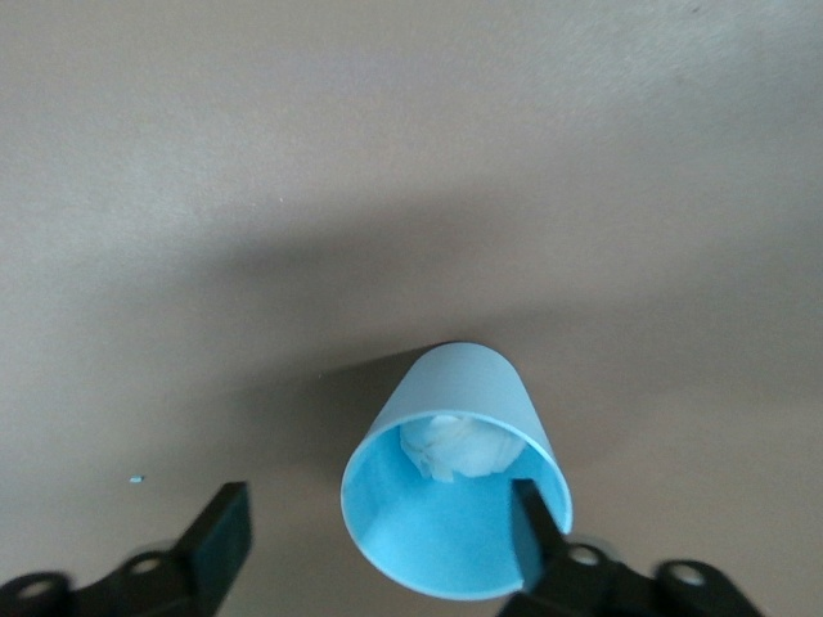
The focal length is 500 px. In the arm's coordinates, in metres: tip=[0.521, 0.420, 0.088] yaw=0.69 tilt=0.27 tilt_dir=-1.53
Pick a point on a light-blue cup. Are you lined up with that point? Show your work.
Light-blue cup: at (439, 536)
Spot straight below the gripper: (417, 382)
Offset right in the image ≈ 0.017 m
Offset up in the image ≈ -0.031 m
Image right, in the arm's axes = (cos(yaw), sin(yaw)) = (cos(0.69), sin(0.69)) = (0.771, 0.637)
Image up, in the arm's axes = (-sin(yaw), cos(yaw)) = (-0.637, 0.771)
Move = offset right · image right + offset up · image up = 0.017 · (0.771, 0.637) + (-0.031) · (-0.637, 0.771) = (0.033, -0.013) m
Target = tip + move = (0.521, 0.420) + (0.033, -0.013) = (0.554, 0.407) m
Length of the move = √(0.033² + (-0.013)²) = 0.035 m
Lined up (within 0.02 m)? 0.035 ≥ 0.02, so no
